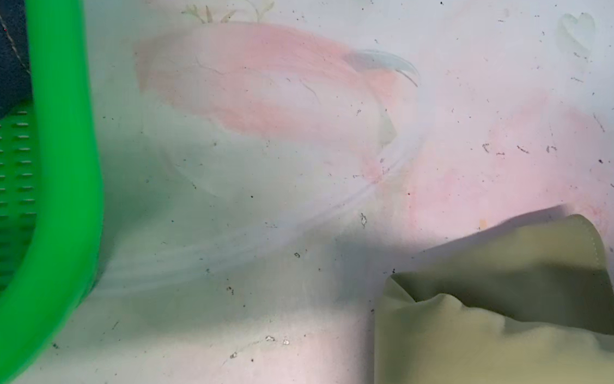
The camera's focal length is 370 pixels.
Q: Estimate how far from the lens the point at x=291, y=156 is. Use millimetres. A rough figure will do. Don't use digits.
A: two hundred thirty-eight millimetres
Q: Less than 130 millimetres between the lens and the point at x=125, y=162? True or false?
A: false
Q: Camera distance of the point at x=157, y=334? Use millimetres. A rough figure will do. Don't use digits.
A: one hundred ninety-six millimetres
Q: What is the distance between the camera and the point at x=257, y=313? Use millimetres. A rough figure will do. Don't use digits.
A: two hundred four millimetres
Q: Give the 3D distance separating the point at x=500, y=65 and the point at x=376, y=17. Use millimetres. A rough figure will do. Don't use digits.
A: one hundred one millimetres
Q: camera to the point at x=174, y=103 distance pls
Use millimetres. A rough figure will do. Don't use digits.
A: two hundred thirty-nine millimetres
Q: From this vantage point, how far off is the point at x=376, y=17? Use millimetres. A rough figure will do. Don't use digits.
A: two hundred eighty millimetres
